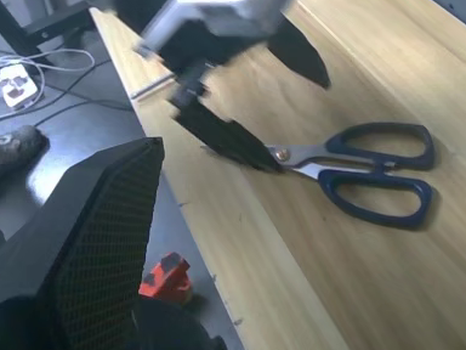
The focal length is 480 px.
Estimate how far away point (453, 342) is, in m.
0.271
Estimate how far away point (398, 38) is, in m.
0.424
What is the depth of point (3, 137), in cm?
129.5
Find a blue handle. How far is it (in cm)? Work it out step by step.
Location: (330, 179)
Endpoints: (323, 189), (428, 207)
Apparent size = sqrt((428 - 323)**2 + (207 - 189)**2) = 107 px
Physical size ~ 7.2 cm
Depth = focal length * physical size / apparent size = 480 * 7.2 / 107 = 32.3 cm
